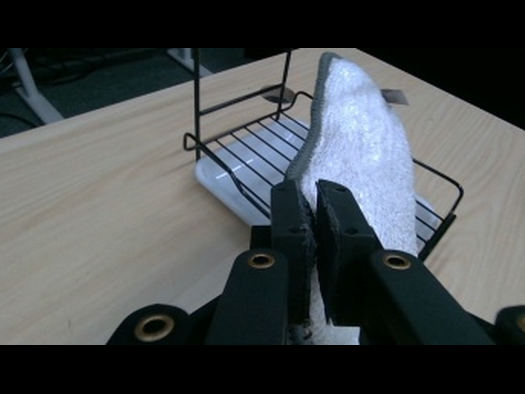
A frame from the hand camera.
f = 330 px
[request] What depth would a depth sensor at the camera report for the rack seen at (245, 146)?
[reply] 12.5 in
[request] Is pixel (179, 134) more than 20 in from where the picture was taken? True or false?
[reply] false
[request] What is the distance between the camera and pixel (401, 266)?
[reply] 2.8 in
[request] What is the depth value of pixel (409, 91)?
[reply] 19.5 in
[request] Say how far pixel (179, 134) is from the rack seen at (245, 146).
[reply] 3.2 in
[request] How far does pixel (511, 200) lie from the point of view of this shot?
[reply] 13.8 in
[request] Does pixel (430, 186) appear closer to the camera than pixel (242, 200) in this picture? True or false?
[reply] false
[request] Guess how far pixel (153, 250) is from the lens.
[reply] 10.0 in
